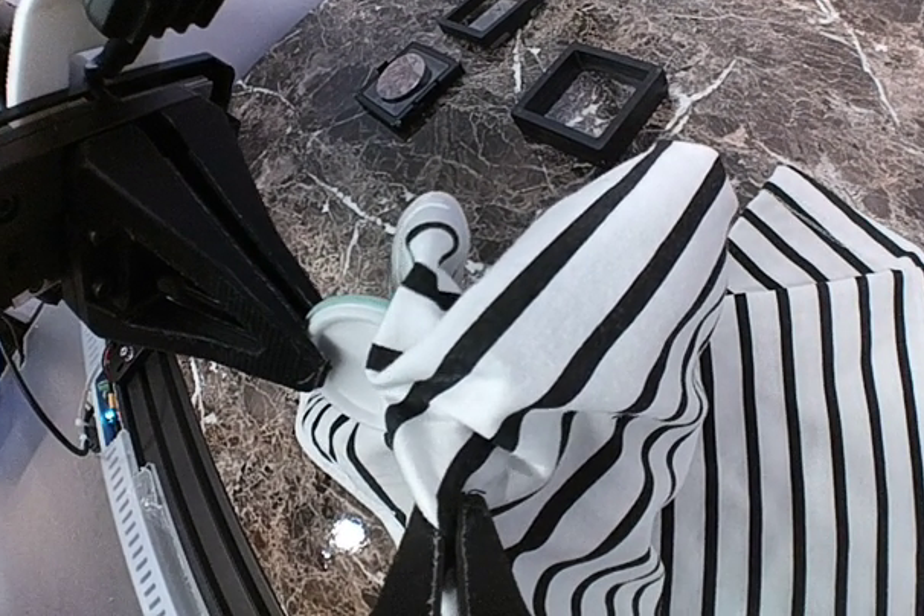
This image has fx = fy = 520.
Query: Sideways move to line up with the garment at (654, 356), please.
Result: Best guess: 4.3 cm to the right.
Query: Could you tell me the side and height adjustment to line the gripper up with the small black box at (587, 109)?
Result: You'd go 8.3 cm to the right and 3.5 cm up.
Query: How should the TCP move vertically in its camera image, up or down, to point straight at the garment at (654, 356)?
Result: The answer is up.
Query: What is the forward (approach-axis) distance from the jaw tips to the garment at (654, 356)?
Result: Estimated 2.2 cm.
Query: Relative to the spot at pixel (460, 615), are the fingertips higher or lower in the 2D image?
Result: In the 2D image, the fingertips appear higher than the spot at pixel (460, 615).
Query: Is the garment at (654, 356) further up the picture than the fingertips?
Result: Yes.
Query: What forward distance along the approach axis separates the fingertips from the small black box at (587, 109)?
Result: About 25.0 cm, forward only.
